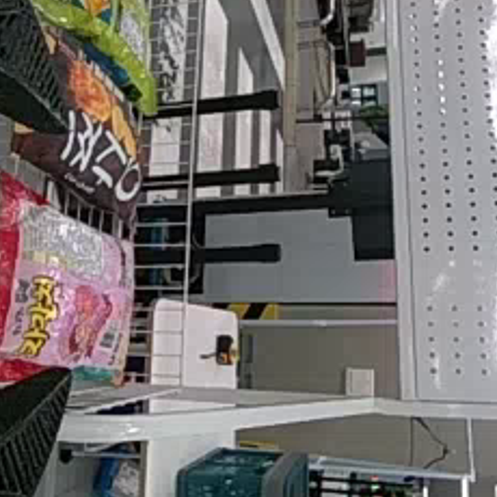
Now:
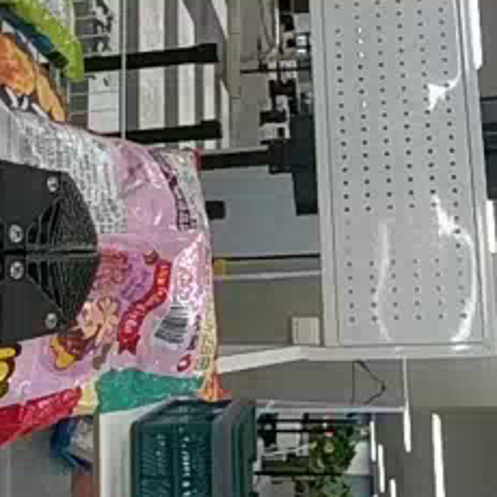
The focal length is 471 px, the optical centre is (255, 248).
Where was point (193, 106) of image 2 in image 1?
[249, 151]
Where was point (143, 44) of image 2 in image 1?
[205, 93]
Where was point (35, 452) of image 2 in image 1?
[77, 493]
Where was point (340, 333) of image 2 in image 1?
[418, 386]
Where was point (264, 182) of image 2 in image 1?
[322, 226]
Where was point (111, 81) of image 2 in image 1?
[172, 127]
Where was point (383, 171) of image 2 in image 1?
[467, 209]
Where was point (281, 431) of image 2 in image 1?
[327, 490]
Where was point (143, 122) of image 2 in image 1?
[201, 165]
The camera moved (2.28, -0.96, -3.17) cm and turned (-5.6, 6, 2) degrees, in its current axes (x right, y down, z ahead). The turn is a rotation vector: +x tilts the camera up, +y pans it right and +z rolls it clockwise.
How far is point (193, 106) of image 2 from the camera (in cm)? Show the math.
Match in image 1: (249, 151)
Lens distortion: small
Corrected for the turn = (249, 151) rotated by (5.6, -6, -2) degrees = (194, 102)
Shift in y = 102 - 106 = -4 px, too small to triangulate
Depth: about 463.4 cm
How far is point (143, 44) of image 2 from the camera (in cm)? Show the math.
Match in image 1: (205, 93)
Lens distortion: small
Corrected for the turn = (205, 93) rotated by (5.6, -6, -2) degrees = (145, 40)
Shift in y = 40 - 44 = -4 px, too small to triangulate
Depth: about 337.9 cm
